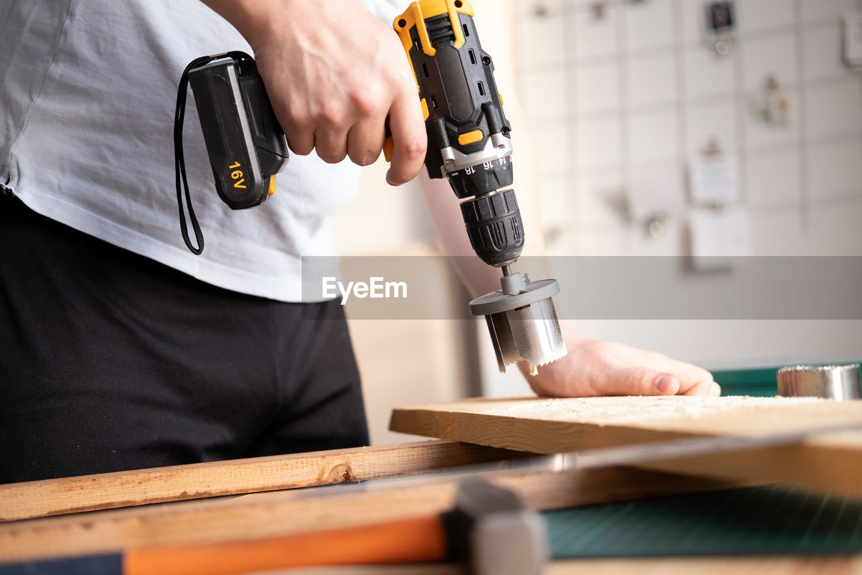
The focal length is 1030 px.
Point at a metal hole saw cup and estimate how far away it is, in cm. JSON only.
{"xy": [522, 321], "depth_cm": 78.1}
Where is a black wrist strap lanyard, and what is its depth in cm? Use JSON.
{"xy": [182, 156], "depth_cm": 79.6}
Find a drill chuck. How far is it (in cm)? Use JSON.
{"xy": [494, 227], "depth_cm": 78.3}
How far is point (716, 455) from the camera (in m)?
0.525
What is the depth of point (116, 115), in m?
0.813
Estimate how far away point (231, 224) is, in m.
0.877
